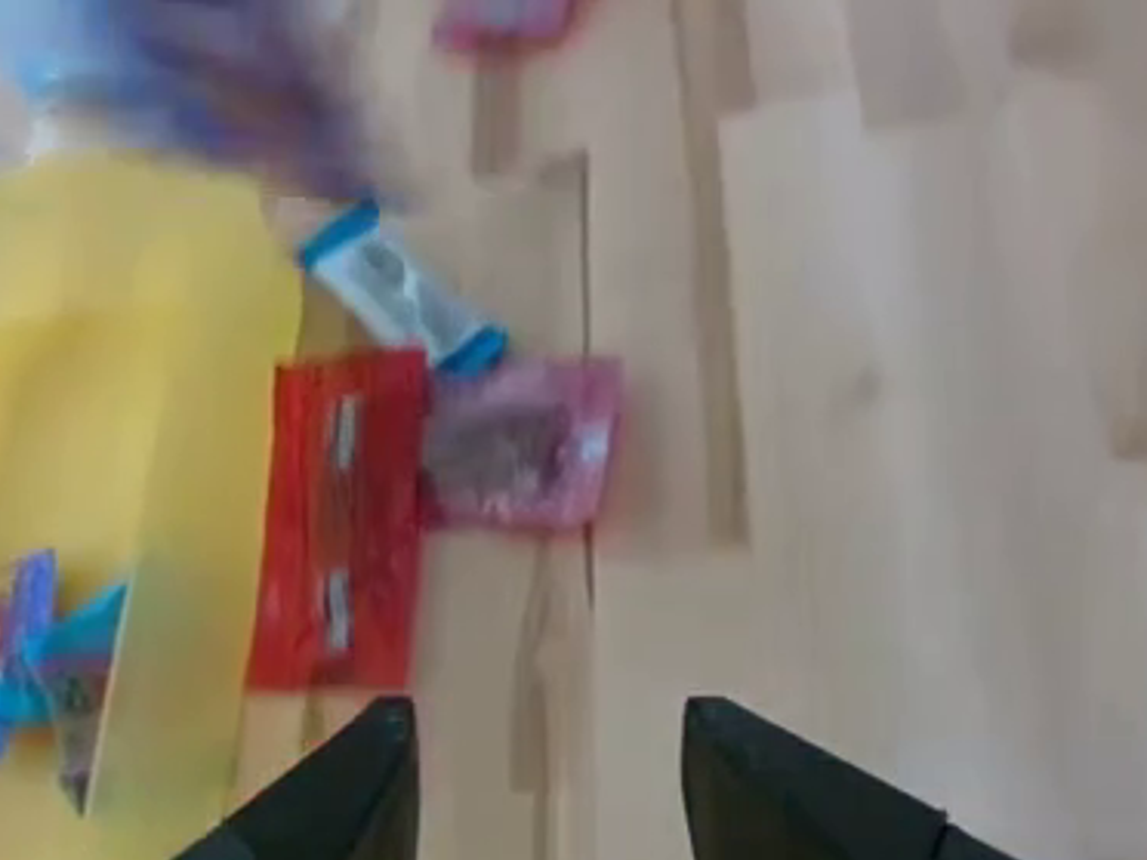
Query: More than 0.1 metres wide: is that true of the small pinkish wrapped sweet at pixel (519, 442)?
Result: No
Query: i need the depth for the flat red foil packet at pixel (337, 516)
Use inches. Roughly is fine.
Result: That's 12 inches.
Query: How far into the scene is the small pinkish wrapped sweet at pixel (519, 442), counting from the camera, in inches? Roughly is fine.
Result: Approximately 12 inches.
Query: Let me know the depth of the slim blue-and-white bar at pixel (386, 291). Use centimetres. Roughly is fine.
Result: About 33 centimetres.
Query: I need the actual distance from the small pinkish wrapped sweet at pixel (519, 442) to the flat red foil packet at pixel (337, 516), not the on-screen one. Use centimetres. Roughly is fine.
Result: My estimate is 6 centimetres.
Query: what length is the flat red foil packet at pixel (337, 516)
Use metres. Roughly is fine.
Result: Looks like 0.11 metres.
